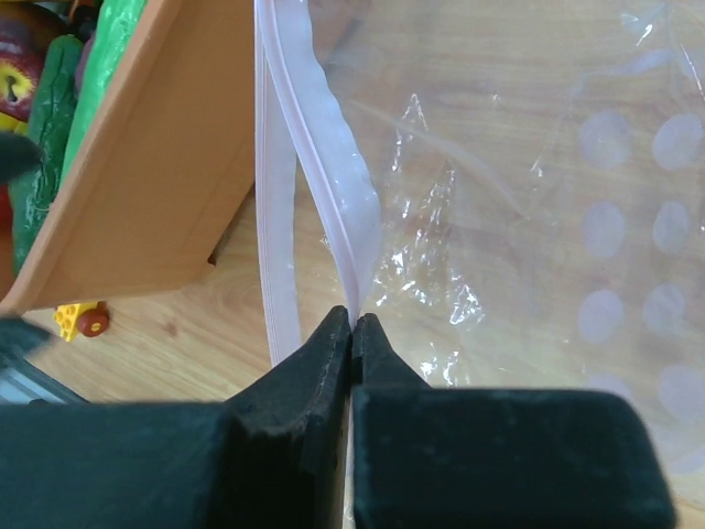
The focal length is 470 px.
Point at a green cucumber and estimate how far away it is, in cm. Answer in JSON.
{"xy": [32, 190], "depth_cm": 29.3}
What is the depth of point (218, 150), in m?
0.319
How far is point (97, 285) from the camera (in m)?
0.309
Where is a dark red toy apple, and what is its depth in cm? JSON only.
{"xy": [12, 28], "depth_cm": 29.1}
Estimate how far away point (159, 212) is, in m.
0.313
